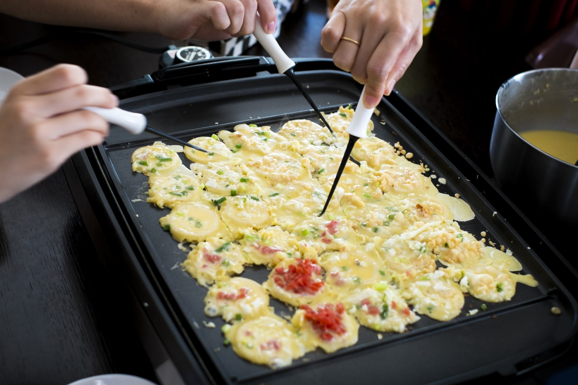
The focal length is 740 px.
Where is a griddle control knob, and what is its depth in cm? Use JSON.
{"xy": [191, 54], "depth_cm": 93.0}
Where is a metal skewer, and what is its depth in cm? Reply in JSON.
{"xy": [354, 137], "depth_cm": 72.8}
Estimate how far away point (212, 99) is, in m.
0.900
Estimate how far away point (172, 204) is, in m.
0.766
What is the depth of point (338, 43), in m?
0.780
